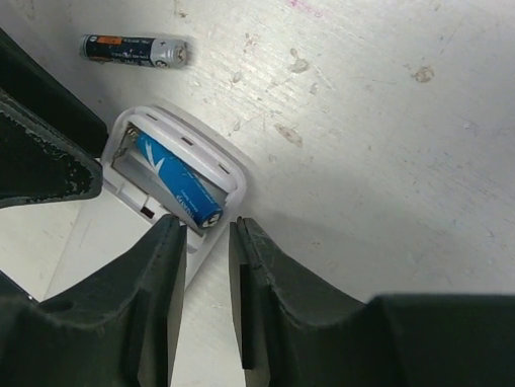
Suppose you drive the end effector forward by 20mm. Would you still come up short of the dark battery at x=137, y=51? yes
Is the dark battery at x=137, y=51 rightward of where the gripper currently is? no
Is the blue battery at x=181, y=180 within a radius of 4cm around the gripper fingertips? yes
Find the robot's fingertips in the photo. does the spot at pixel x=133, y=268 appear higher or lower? lower
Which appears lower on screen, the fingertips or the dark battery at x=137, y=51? the fingertips
